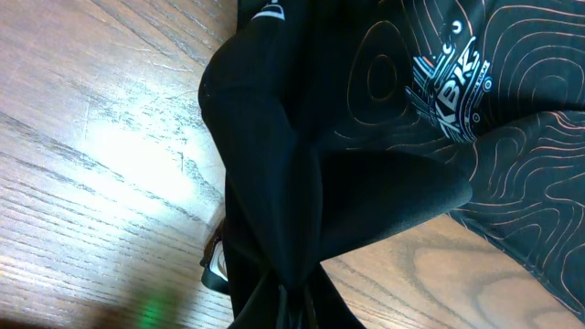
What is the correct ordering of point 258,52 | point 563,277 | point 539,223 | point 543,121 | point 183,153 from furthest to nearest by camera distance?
point 563,277, point 539,223, point 543,121, point 183,153, point 258,52

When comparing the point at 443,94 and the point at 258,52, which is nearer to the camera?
the point at 258,52

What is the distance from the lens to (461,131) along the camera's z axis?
20.9 centimetres

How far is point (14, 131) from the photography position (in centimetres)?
15.2

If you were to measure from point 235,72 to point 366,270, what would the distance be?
0.180 m

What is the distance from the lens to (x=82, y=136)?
0.523ft

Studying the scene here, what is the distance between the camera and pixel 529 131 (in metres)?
0.223

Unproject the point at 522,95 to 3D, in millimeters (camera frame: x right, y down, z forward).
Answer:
(165, -51, 213)

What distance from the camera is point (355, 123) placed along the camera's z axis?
0.191 meters

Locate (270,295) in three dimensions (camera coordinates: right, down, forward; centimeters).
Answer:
(-0.6, 2.9, 6.6)

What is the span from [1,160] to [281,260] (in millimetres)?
170

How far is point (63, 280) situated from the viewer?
7.27 inches

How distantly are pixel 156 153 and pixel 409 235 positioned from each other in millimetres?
193

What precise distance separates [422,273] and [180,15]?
10.21 inches

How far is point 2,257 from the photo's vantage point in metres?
0.172

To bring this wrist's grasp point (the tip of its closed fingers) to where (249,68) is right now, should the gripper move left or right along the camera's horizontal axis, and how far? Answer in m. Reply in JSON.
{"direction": "left", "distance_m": 0.022}

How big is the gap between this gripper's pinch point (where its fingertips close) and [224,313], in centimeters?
15.7

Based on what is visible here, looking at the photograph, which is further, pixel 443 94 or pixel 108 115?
pixel 443 94

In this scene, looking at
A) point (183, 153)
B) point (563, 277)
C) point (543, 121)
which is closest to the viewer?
point (183, 153)

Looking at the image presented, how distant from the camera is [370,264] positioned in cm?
23.6

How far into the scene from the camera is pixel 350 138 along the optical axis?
19.3cm

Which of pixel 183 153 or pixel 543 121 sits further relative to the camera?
pixel 543 121

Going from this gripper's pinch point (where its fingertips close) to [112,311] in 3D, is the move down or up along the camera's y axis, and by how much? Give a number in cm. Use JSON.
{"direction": "down", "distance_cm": 6.6}

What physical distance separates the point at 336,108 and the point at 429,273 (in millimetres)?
171

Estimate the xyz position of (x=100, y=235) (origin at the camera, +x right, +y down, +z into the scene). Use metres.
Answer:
(-0.119, 0.043, 0.180)

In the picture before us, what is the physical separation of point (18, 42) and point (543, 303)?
472mm

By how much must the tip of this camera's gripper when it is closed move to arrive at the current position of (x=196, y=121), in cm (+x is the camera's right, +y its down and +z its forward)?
(-5.6, -5.9, 7.5)
